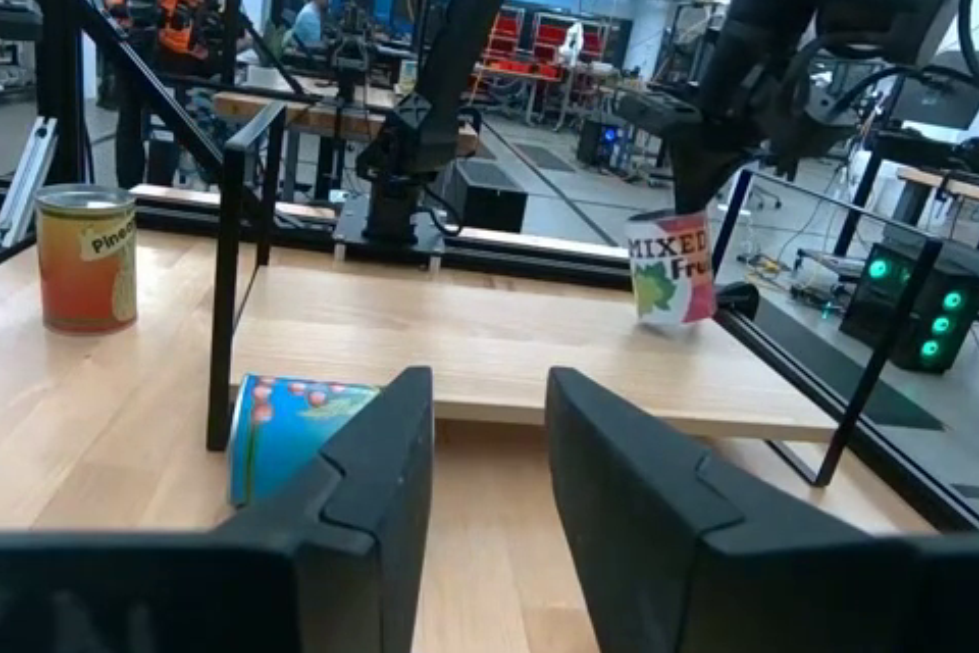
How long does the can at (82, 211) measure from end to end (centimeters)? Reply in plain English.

Judging from the image, the can at (82, 211) is about 10.8 centimeters long.

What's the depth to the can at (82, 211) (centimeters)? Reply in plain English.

The distance between the lens and the can at (82, 211) is 45.7 centimeters.

